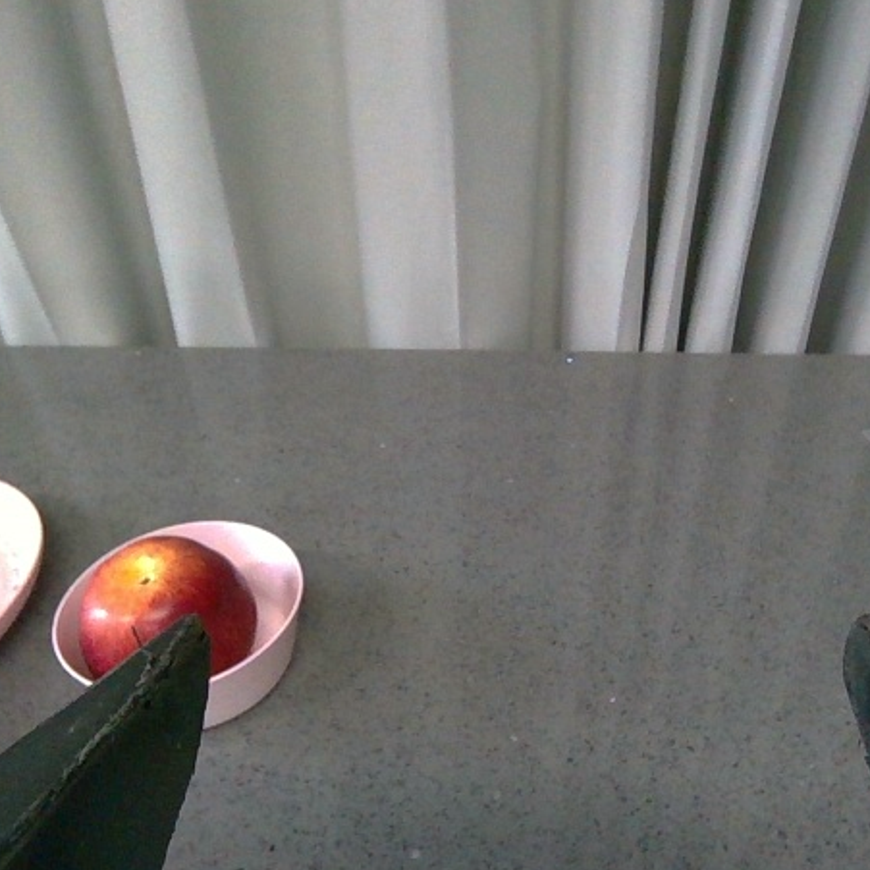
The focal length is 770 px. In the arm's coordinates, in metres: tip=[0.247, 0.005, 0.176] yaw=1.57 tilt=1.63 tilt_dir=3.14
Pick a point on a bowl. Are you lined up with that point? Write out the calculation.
Bowl: at (263, 560)
Going straight down, the gripper lands: below the image
Gap right in the image: about -0.126 m
Gap up in the image: about 0.280 m
Image right, in the arm's axes = (cos(yaw), sin(yaw)) = (cos(1.57), sin(1.57)) = (0.001, 1.000)
Image up, in the arm's axes = (-sin(yaw), cos(yaw)) = (-1.000, 0.001)
Move = gap right * image right + gap up * image up = -0.126 * (0.001, 1.000) + 0.280 * (-1.000, 0.001) = (-0.280, -0.126) m
Target = tip + move = (0.247, 0.005) + (-0.280, -0.126) = (-0.033, -0.121) m
Length of the move = sqrt((-0.280)^2 + (-0.126)^2) = 0.307 m
Lined up (within 0.02 m)? 0.307 >= 0.02, so no
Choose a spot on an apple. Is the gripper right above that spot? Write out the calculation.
Apple: at (164, 579)
Going straight down, the gripper lands: below the image
Gap right in the image: about -0.151 m
Gap up in the image: about 0.213 m
Image right, in the arm's axes = (cos(yaw), sin(yaw)) = (cos(1.57), sin(1.57)) = (0.001, 1.000)
Image up, in the arm's axes = (-sin(yaw), cos(yaw)) = (-1.000, 0.001)
Move = gap right * image right + gap up * image up = -0.151 * (0.001, 1.000) + 0.213 * (-1.000, 0.001) = (-0.213, -0.151) m
Target = tip + move = (0.247, 0.005) + (-0.213, -0.151) = (0.034, -0.146) m
Length of the move = sqrt((-0.213)^2 + (-0.151)^2) = 0.261 m
Lined up (within 0.02 m)? 0.261 >= 0.02, so no
